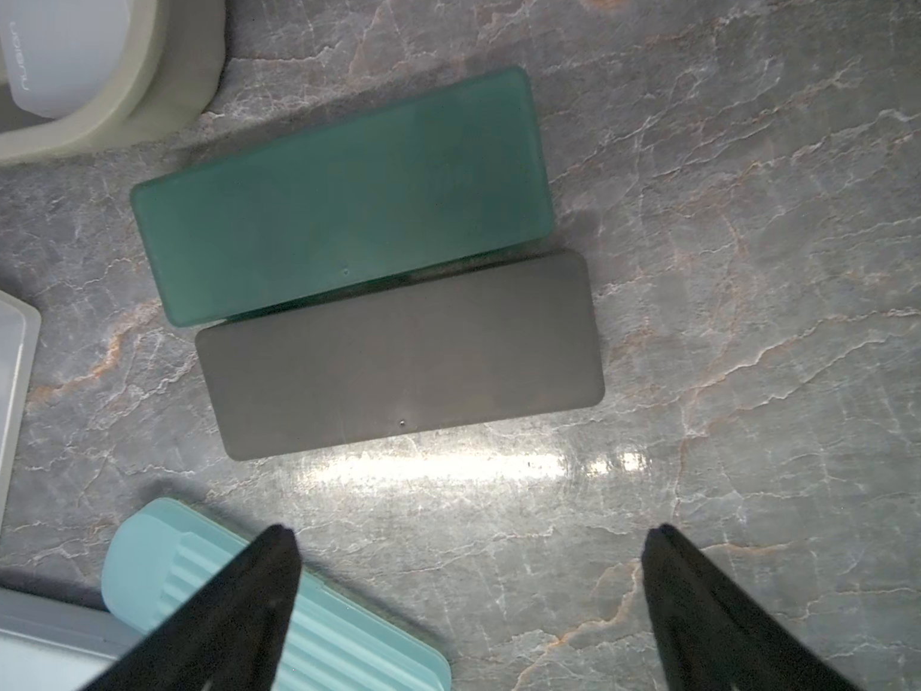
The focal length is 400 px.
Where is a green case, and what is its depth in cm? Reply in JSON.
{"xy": [397, 191], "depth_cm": 17.5}
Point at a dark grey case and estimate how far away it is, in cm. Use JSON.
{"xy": [469, 348], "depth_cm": 18.3}
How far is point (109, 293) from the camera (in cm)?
22.8
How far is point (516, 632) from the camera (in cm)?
23.5
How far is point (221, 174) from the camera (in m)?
0.181
